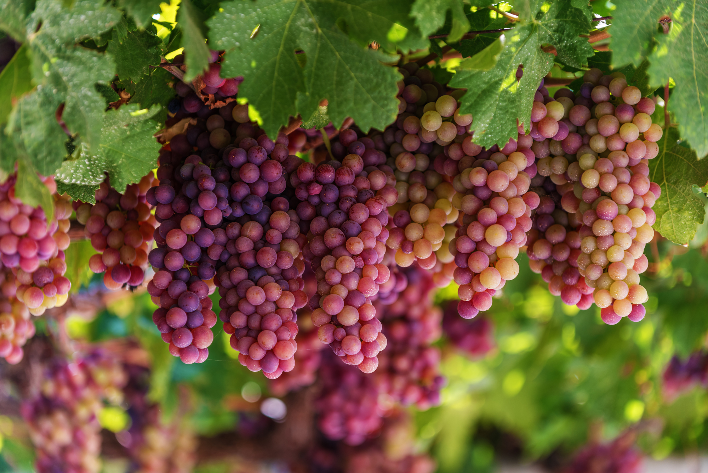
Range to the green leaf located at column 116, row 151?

47.7 cm.

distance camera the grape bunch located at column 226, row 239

47.1 cm.

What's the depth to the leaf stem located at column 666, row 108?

51.7 cm.

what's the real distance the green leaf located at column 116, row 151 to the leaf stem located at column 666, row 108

40.6 cm.

